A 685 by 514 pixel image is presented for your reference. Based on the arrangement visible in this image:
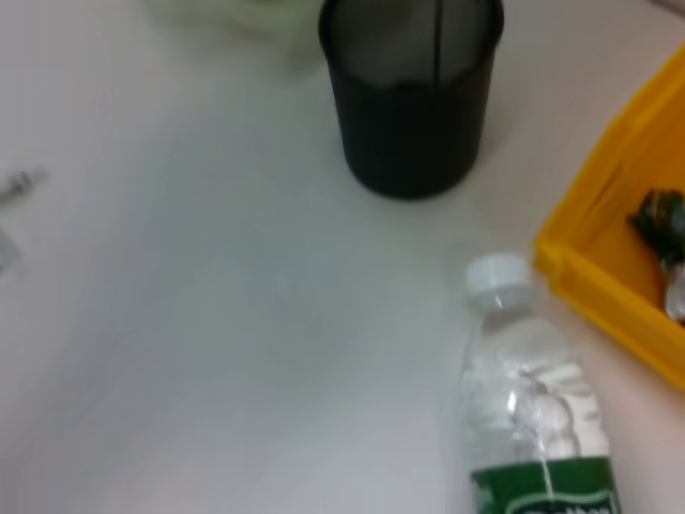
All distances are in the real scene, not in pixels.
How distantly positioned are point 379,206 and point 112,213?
0.522 ft

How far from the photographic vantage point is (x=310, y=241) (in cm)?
37.0

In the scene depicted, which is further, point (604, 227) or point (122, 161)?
point (122, 161)

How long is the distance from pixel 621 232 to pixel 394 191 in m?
0.124

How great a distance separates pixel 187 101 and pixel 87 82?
7.2 centimetres

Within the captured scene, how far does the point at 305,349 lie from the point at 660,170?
0.218 metres

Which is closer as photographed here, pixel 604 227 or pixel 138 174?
pixel 604 227

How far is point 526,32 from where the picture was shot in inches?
16.49

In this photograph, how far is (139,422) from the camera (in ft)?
1.103

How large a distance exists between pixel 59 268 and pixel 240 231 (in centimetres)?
10.6

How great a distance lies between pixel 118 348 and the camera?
1.160 ft

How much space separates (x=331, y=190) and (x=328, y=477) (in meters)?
0.161

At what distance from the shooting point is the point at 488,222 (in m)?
0.366

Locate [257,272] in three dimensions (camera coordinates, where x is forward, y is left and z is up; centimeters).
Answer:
(36.5, 5.2, -0.8)

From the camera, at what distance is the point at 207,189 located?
0.391 metres

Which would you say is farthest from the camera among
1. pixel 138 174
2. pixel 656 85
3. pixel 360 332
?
pixel 138 174

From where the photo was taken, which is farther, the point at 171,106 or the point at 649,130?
the point at 171,106

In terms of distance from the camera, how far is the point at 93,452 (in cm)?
33.2

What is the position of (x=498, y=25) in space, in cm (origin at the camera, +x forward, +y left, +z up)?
(28.8, -6.5, 10.3)

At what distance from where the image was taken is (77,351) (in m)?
0.354

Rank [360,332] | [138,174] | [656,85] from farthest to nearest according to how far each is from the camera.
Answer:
[138,174] → [360,332] → [656,85]

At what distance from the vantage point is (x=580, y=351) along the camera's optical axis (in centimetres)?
33.1

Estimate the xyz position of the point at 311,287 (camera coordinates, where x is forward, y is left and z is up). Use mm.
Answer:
(359, 21, -16)
